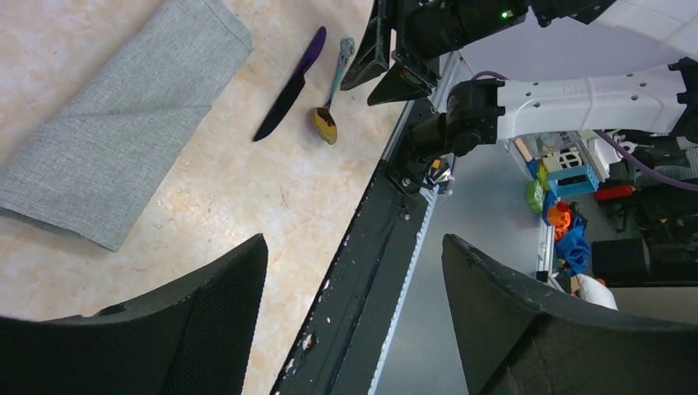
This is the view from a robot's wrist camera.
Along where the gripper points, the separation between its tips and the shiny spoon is 10.6 inches.
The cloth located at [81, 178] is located 8.9 inches from the end effector's fingertips.
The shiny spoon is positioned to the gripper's left.
